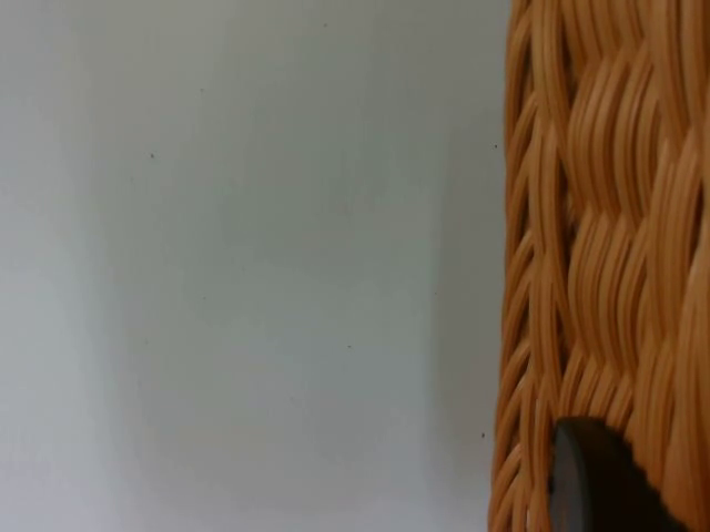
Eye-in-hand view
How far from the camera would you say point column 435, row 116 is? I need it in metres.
about 0.265m
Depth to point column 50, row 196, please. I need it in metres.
about 0.208m
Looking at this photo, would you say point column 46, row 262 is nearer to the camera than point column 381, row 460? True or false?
true
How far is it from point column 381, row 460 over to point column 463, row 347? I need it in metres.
about 0.059m
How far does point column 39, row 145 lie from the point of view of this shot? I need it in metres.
about 0.204m
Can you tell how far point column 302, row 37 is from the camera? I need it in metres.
about 0.237m
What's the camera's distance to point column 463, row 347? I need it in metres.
about 0.294m
